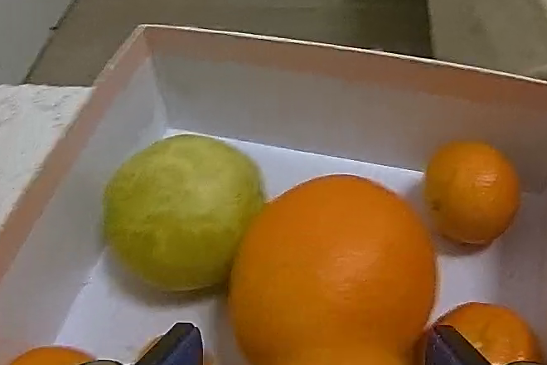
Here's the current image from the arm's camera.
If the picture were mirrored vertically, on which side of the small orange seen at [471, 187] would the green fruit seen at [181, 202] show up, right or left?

Left

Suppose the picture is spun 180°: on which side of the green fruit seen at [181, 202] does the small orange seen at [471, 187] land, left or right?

Left

